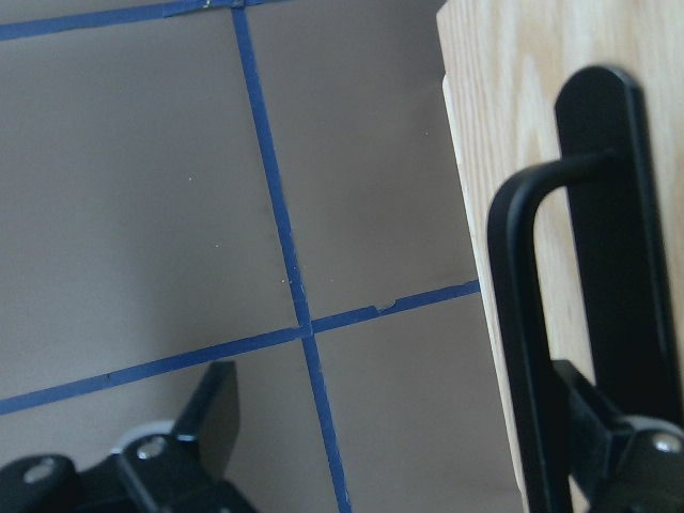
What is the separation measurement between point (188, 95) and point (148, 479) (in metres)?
0.301

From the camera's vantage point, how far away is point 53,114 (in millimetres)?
326

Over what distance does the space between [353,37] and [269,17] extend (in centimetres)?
6.0

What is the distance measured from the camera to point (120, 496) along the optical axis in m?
0.093

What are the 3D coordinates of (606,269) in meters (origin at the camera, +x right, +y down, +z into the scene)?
(0.086, 0.005, 0.169)

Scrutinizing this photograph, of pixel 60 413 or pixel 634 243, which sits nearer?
pixel 634 243

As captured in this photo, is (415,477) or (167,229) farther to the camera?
(415,477)

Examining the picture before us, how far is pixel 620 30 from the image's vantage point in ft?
0.544

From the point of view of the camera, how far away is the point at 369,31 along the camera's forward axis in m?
0.363

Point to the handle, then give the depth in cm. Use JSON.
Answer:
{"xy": [513, 322], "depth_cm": 13.1}

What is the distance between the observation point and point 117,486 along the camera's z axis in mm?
94

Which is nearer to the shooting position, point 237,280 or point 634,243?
point 634,243

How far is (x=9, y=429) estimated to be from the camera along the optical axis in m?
0.329

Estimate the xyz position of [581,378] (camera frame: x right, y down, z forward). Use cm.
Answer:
(6.1, 3.3, 13.1)

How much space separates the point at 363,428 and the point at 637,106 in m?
0.293

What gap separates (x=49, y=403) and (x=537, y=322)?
1.090 ft

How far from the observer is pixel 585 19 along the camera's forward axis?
7.16 inches

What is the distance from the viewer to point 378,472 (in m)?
0.379
